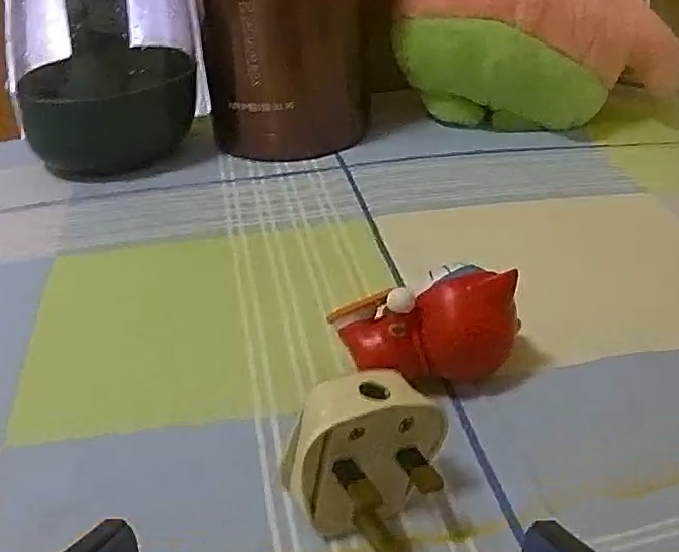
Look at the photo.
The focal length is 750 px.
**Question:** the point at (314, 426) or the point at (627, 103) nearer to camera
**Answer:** point at (314, 426)

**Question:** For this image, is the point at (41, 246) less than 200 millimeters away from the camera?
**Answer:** Nope.

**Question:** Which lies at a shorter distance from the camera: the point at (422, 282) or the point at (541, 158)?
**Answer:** point at (422, 282)

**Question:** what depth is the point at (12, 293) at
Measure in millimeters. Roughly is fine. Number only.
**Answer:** 359

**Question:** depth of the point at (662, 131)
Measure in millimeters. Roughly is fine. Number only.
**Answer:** 508

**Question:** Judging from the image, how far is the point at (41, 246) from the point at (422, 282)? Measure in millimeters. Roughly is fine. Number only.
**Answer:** 212

